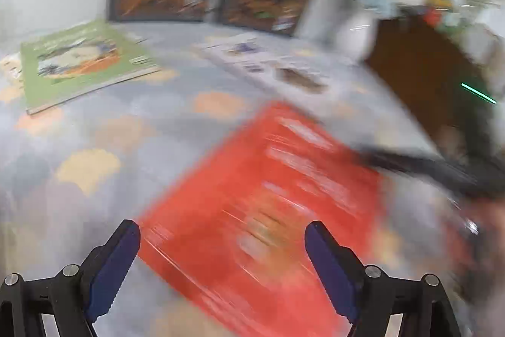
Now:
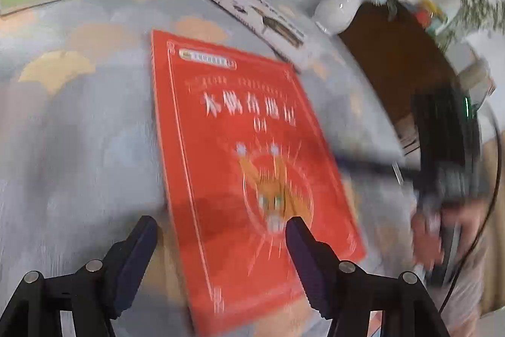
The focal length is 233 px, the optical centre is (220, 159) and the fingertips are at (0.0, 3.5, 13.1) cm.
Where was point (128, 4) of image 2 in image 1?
[144, 91]
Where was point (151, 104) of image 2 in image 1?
[174, 195]
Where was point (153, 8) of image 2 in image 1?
[168, 91]
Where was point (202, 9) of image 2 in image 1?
[214, 79]
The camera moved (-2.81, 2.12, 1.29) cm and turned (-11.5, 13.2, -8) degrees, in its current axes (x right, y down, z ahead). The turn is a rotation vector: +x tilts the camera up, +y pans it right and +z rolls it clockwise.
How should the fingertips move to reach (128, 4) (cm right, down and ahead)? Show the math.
In image 1: (144, 91)
Lens distortion: too large to triangulate
Estimated depth ≈ 18.1 cm
Right of the camera ≈ -9.2 cm
Down from the camera ≈ -15.4 cm
Offset = (right, down, depth) − fingertips = (-9.2, -15.4, 18.1) − (0.0, 3.5, 13.1) = (-9.2, -18.9, 5.0) cm
Between the fingers? no
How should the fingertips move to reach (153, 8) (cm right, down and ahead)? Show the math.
In image 1: (168, 91)
Lens distortion: too large to triangulate
Estimated depth ≈ 19.5 cm
Right of the camera ≈ -6.9 cm
Down from the camera ≈ -15.4 cm
Offset = (right, down, depth) − fingertips = (-6.9, -15.4, 19.5) − (0.0, 3.5, 13.1) = (-6.9, -18.9, 6.4) cm
Between the fingers? no
